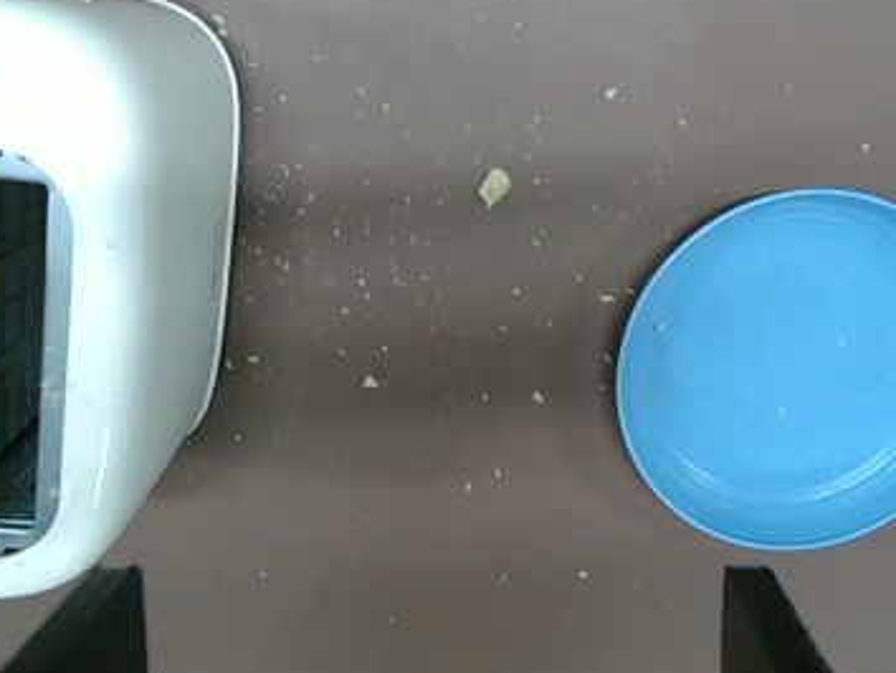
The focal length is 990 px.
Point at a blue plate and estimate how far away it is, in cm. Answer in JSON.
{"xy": [806, 368], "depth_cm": 53.2}
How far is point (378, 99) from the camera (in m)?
0.493
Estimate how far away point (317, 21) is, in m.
0.483
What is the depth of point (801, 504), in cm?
54.2
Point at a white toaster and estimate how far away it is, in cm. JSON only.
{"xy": [115, 231], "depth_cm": 33.4}
